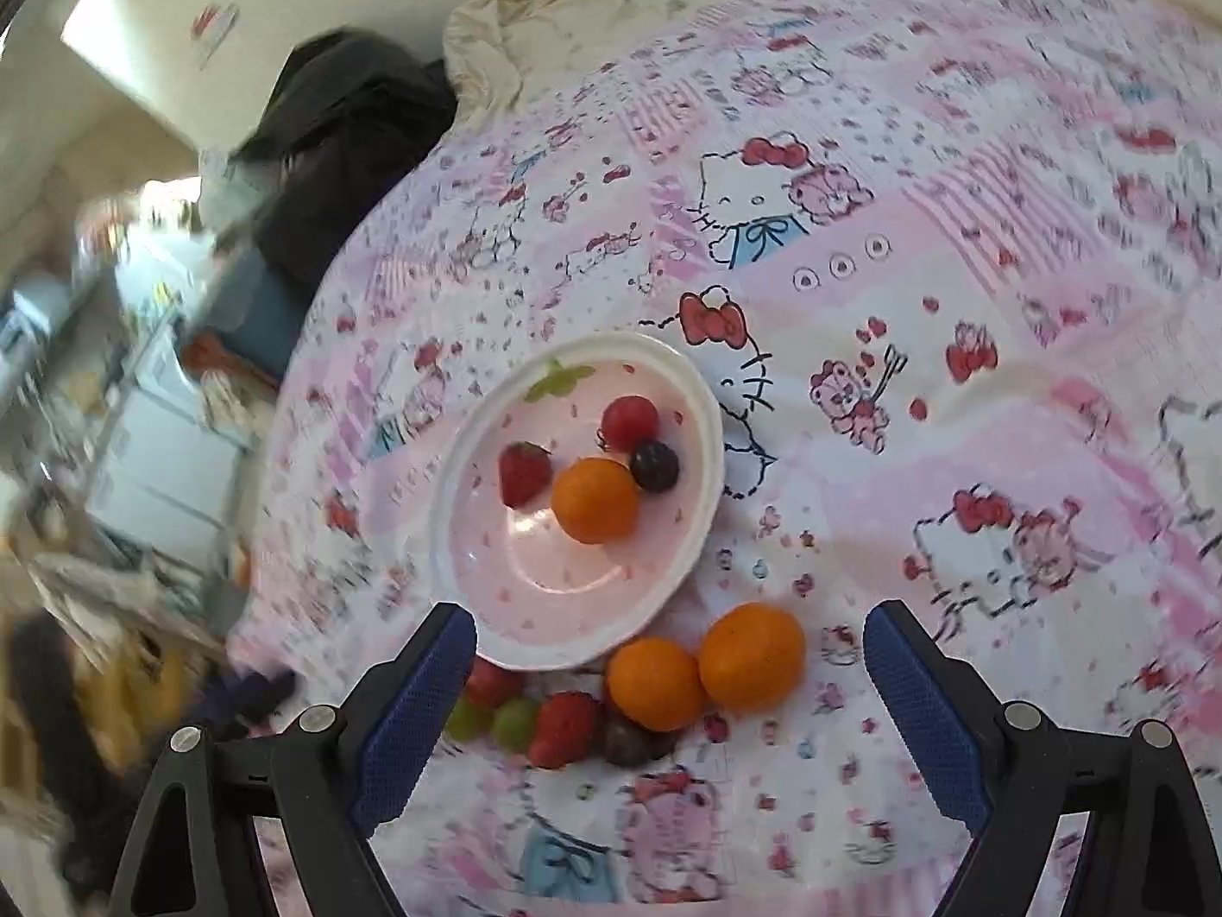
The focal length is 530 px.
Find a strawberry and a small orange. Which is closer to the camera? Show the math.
Strawberry: pixel (525, 467), depth ≈ 30.2 cm
Small orange: pixel (596, 490), depth ≈ 25.3 cm
Comparison: 25.3 < 30.2
Closer to the camera: small orange
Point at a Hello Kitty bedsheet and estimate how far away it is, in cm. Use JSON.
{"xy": [1014, 276], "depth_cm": 20.2}
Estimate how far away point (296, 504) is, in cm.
39.5
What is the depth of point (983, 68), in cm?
26.8
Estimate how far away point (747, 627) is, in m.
0.192
